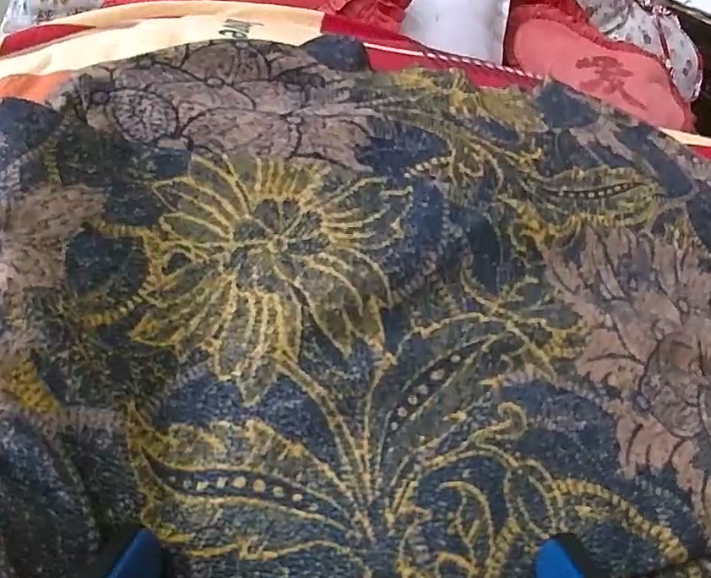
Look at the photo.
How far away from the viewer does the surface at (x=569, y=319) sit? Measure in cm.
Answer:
16.9 cm
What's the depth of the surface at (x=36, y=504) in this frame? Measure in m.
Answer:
0.087 m
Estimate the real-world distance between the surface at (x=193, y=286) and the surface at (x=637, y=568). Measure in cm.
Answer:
14.8 cm
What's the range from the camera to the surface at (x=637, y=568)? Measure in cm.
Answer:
10.7 cm
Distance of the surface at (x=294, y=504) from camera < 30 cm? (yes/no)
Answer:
yes
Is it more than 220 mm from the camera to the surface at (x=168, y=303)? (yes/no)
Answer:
no
